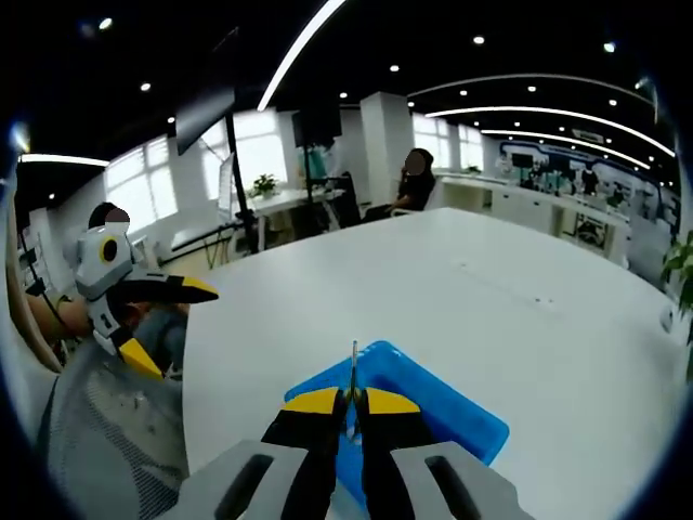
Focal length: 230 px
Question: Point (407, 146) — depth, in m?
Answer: 3.66

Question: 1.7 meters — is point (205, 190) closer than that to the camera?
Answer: No

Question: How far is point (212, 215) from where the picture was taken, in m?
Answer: 3.47

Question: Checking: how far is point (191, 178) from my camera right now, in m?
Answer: 3.05

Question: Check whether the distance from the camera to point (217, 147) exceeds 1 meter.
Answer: Yes

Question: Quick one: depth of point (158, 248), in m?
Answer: 3.11

